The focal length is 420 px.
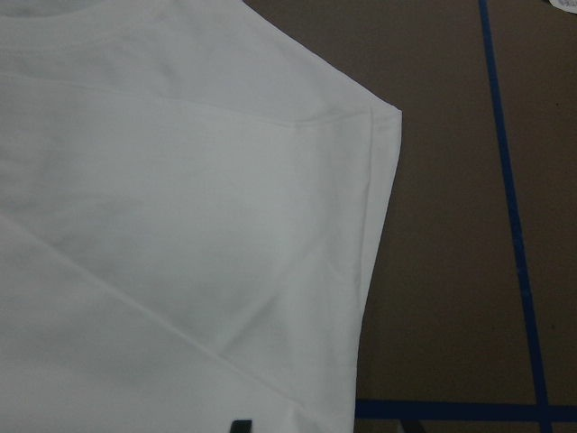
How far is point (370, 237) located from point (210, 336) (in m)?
0.120

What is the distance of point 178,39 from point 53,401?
22.1cm

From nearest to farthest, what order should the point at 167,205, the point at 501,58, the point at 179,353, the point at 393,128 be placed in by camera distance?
the point at 179,353
the point at 167,205
the point at 393,128
the point at 501,58

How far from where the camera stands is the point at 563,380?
0.286 meters

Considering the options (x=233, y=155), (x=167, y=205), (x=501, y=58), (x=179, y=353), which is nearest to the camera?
(x=179, y=353)

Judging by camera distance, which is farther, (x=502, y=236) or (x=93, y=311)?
(x=502, y=236)

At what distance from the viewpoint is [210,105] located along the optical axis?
0.267 m

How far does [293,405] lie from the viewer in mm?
218

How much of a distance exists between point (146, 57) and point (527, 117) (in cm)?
32.0

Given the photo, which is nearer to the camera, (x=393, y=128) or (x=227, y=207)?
(x=227, y=207)

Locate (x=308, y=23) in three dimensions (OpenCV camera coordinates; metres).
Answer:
(0.015, -0.146, 0.319)

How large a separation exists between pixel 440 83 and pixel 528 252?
0.497 ft

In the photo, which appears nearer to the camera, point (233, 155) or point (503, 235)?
point (233, 155)

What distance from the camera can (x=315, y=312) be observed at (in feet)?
0.800

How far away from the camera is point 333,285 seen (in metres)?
0.253

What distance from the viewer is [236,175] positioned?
0.842ft

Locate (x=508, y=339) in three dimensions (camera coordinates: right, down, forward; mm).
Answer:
(149, 85, 283)

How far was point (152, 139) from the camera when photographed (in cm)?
24.7

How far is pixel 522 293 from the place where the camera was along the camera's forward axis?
0.300 m

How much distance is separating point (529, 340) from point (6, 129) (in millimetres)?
350

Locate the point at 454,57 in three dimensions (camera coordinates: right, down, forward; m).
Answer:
(0.144, -0.138, 0.363)

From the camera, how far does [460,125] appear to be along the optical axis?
337mm

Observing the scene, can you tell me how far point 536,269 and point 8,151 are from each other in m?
0.354
